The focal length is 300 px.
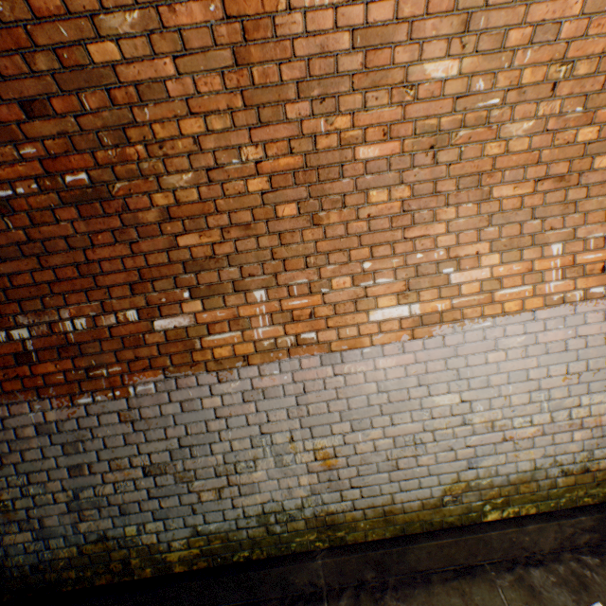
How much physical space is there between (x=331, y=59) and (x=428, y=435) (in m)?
2.59

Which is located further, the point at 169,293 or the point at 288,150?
the point at 169,293

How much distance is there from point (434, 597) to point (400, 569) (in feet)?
0.85

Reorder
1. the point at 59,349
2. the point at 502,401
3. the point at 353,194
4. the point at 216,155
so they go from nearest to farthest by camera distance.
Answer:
the point at 216,155
the point at 353,194
the point at 59,349
the point at 502,401

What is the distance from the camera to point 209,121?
1.76 meters

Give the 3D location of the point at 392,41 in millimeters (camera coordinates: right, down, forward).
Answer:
(479, -1401, 1621)

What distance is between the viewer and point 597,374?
235cm

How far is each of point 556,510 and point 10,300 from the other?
4.42m

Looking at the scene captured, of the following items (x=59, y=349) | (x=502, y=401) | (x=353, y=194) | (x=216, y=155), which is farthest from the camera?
(x=502, y=401)

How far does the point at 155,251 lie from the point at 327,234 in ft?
3.89

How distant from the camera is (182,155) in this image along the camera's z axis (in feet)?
6.07

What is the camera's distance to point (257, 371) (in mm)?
2271

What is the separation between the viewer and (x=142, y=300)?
216cm

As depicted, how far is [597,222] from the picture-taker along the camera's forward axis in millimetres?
2186

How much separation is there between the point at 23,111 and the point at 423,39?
220cm

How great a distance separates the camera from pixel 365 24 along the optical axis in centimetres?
156

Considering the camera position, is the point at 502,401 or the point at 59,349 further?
the point at 502,401

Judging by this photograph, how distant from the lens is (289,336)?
224 cm

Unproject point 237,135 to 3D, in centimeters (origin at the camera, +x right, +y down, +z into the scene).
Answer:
(-39, -100, 182)

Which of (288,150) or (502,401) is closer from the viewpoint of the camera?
(288,150)

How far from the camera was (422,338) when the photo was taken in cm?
228

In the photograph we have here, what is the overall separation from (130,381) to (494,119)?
305cm

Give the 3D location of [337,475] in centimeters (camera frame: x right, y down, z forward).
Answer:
(27, 135, 237)
